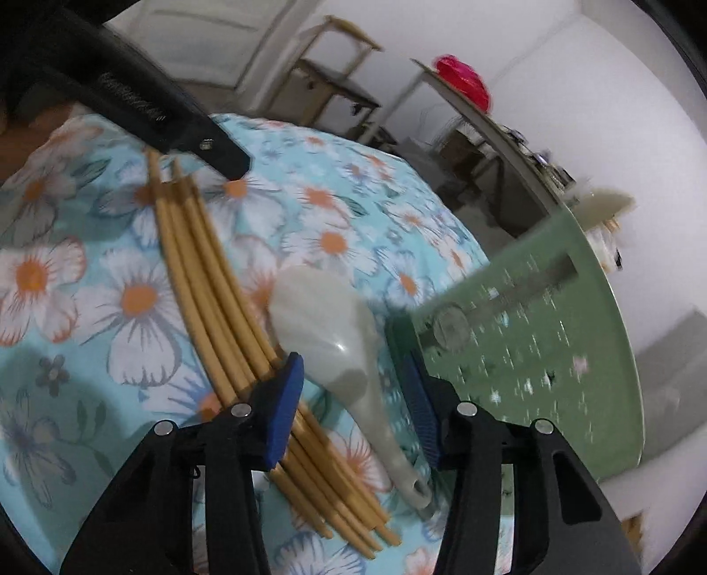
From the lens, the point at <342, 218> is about 0.21 m away.
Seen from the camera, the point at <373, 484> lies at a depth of 0.12 m.
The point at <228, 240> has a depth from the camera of 0.14 m.
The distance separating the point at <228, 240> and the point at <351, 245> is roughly 0.09 m.
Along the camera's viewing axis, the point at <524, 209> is 1.50 m out.
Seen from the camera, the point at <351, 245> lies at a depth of 0.19 m.
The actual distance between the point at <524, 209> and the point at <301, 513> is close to 1.96 m.
